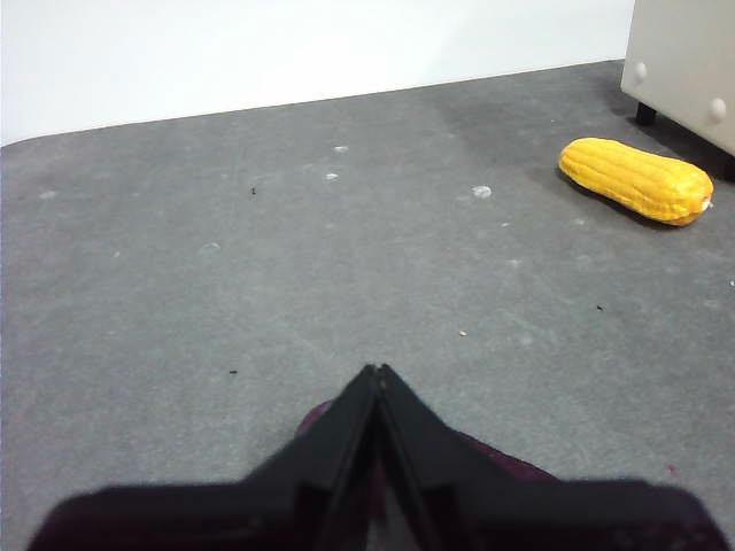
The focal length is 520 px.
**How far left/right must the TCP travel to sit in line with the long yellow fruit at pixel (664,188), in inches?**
7.8 in to the right

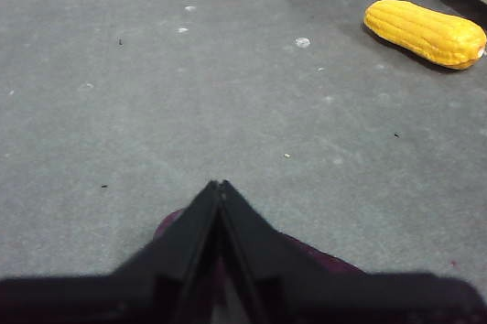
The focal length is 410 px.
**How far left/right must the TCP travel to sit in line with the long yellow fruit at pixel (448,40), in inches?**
7.8 in to the right

